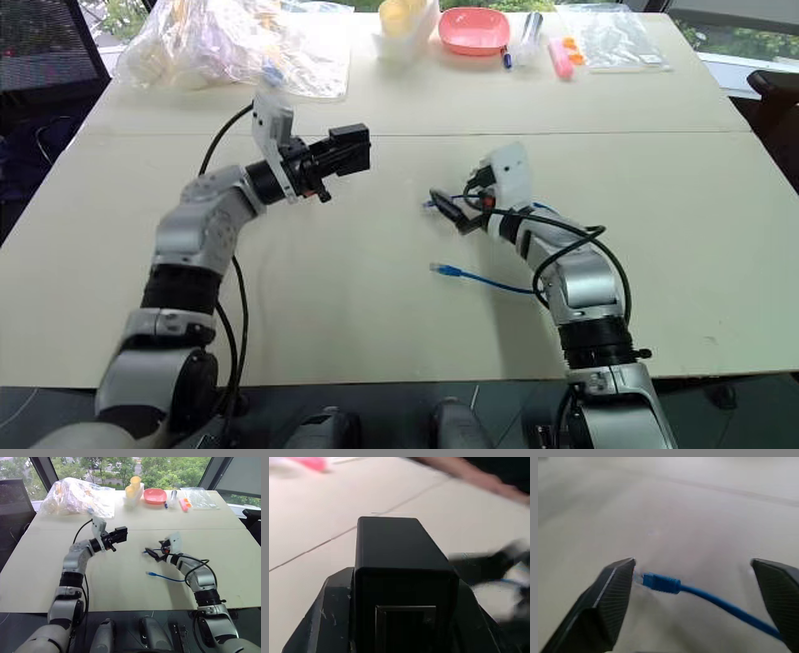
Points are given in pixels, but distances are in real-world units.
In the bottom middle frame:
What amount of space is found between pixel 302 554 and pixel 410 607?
23.2cm

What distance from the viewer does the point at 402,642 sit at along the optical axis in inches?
2.66

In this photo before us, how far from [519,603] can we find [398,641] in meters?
0.190

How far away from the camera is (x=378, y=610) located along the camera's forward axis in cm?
6.6

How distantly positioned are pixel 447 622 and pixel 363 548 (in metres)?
0.025

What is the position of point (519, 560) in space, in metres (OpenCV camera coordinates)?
(0.081, 0.004, 0.231)

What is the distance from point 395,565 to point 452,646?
2.0cm

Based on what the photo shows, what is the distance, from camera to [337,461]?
539 mm

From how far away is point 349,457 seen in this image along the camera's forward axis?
0.577 m

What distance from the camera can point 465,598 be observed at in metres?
0.080

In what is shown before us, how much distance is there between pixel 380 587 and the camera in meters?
0.065

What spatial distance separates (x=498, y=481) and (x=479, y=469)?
56 mm

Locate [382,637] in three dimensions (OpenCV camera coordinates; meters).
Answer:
(-0.004, 0.017, 0.067)

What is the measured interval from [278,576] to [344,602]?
194mm

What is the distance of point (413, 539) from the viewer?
0.085 m

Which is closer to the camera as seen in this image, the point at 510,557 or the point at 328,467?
the point at 510,557

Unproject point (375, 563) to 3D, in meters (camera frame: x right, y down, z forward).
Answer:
(-0.005, 0.002, 0.067)

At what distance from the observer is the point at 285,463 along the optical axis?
18.30 inches

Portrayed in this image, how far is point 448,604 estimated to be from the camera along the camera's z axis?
0.067m
